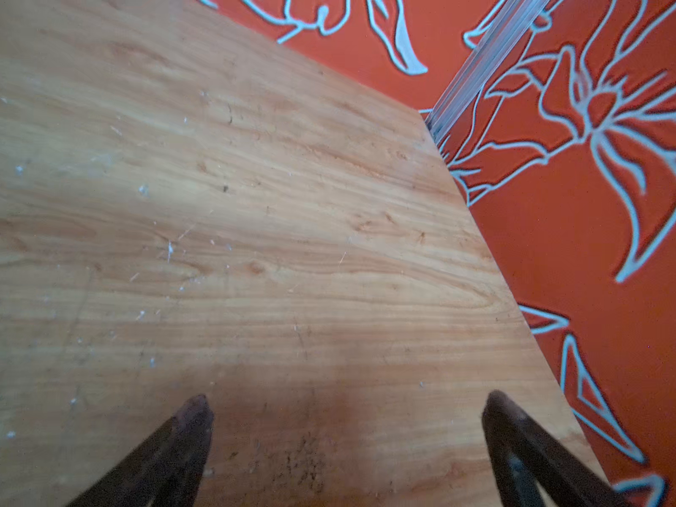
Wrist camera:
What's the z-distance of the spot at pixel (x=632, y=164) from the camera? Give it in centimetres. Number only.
27.5
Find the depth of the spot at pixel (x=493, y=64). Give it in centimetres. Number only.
43.4
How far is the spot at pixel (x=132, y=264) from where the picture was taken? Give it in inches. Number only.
5.9
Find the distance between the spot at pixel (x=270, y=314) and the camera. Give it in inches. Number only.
6.5
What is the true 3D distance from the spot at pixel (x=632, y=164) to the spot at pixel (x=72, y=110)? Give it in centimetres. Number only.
47.5
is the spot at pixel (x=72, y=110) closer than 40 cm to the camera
yes
